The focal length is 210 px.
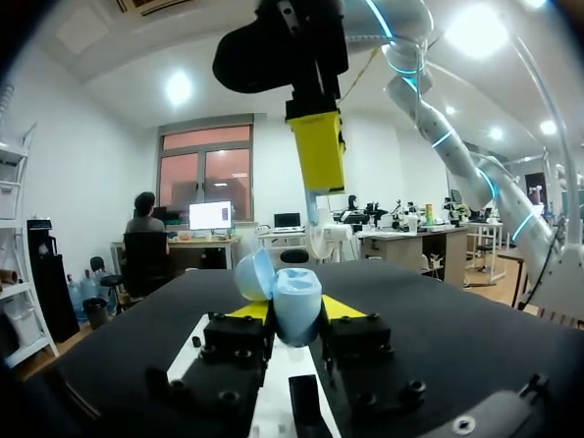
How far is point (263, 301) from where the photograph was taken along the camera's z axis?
10.1cm

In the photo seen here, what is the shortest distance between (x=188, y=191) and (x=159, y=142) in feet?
3.450

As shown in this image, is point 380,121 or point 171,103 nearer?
point 171,103

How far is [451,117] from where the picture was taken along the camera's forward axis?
2.264 metres

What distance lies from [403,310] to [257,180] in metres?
2.622

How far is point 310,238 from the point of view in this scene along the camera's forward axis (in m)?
1.176

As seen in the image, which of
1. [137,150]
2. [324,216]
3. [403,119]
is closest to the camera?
[324,216]

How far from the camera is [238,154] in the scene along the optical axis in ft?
9.235

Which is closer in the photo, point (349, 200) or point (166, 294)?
point (166, 294)

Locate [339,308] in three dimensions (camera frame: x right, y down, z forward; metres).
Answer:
(0.024, 0.046, 0.096)

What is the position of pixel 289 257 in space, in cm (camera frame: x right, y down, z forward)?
(-2.8, 36.6, 193.2)

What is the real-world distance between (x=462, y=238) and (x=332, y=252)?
1.354 m

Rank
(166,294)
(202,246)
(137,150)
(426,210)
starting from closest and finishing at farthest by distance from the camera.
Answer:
(166,294)
(426,210)
(202,246)
(137,150)

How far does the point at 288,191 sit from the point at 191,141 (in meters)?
1.703

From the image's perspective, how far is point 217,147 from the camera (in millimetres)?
2786

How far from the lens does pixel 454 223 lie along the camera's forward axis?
152.4 cm

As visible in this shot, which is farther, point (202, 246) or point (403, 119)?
point (403, 119)

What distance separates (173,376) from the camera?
137 millimetres

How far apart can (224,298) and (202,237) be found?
189.2 centimetres

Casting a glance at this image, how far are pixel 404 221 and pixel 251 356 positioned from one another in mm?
2491

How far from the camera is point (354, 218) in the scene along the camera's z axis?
1730 millimetres

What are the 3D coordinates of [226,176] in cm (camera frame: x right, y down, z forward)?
(-93.4, -60.5, 279.0)

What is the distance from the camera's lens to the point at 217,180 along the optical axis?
9.117 feet
